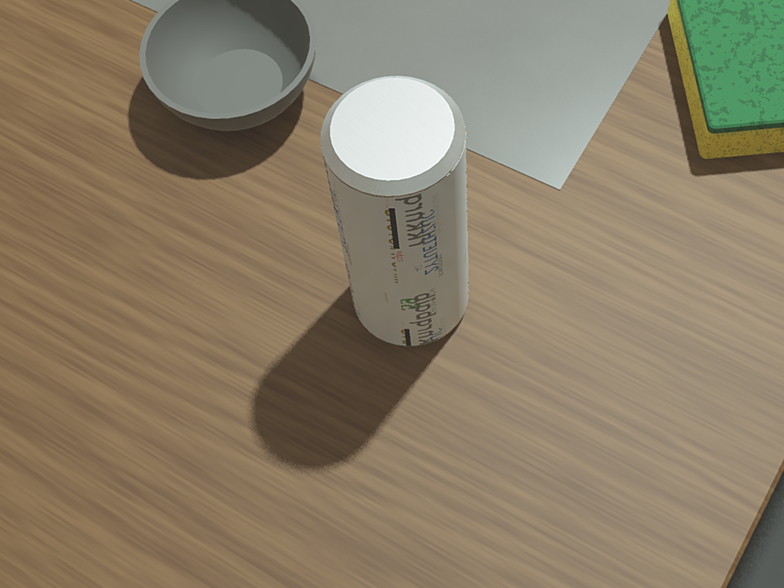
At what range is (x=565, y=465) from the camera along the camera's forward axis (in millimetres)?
500

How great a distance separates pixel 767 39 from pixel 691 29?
0.036 m

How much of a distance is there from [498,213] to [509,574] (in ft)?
0.567

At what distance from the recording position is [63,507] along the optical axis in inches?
19.91

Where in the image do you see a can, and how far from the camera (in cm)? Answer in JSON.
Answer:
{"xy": [400, 206], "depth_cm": 42.0}

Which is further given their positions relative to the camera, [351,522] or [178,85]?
[178,85]

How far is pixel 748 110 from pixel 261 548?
11.68 inches

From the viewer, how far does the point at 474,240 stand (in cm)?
55.4

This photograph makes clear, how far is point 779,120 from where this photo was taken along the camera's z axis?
541 mm

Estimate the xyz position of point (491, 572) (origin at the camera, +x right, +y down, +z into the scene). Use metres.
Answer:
(0.041, 0.114, 0.481)

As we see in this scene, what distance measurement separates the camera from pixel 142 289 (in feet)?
1.814

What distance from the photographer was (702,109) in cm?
55.5

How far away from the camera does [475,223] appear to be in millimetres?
558

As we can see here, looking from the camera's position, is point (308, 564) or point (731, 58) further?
point (731, 58)

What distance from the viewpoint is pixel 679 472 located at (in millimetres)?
495

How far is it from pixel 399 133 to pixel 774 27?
0.243 m

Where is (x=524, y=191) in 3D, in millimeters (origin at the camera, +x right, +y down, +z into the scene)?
(64, -49, 564)

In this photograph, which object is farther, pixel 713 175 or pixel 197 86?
pixel 197 86
